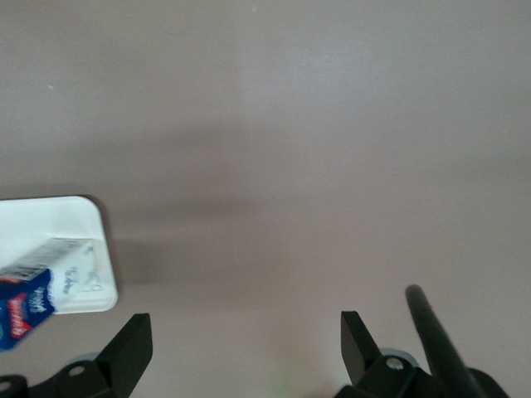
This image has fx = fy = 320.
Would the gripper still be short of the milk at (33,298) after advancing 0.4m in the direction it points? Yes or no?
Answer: no
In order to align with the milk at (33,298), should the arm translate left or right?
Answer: left
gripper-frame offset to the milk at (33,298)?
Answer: left 0.296m / down 0.100m / forward 0.249m
